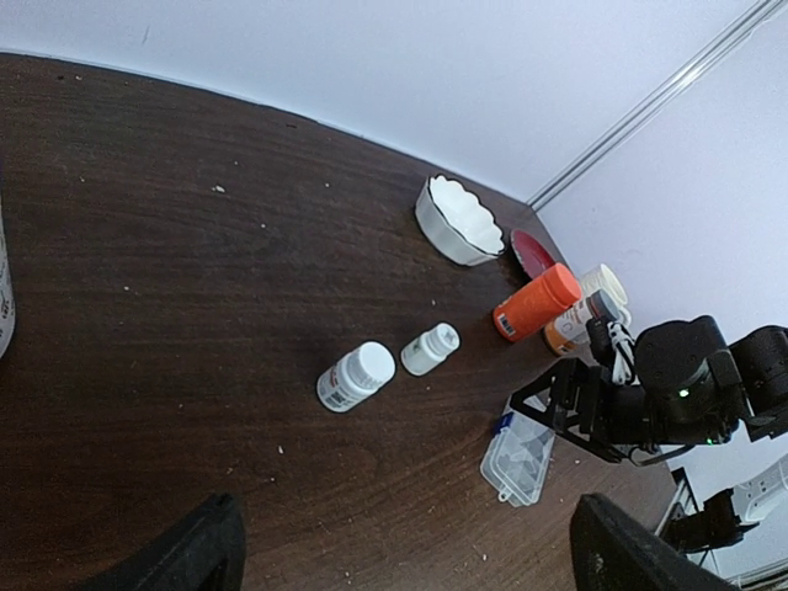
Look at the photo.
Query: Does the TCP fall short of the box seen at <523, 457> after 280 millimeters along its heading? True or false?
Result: False.
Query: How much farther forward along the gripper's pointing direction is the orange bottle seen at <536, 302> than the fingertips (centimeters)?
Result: The orange bottle seen at <536, 302> is 37.2 centimeters ahead.
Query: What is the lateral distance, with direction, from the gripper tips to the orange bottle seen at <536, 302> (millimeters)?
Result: 150 millimeters right, more or less.
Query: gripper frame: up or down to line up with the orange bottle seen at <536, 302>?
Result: For pointing at the orange bottle seen at <536, 302>, the required vertical shift in the gripper's frame is down.
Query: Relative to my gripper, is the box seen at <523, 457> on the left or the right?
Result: Right, as far as I can tell.
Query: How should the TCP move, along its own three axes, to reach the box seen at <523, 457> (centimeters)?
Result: The TCP reaches the box seen at <523, 457> after a tool-frame translation of 11.3 centimeters right, 20.2 centimeters down and 22.2 centimeters forward.
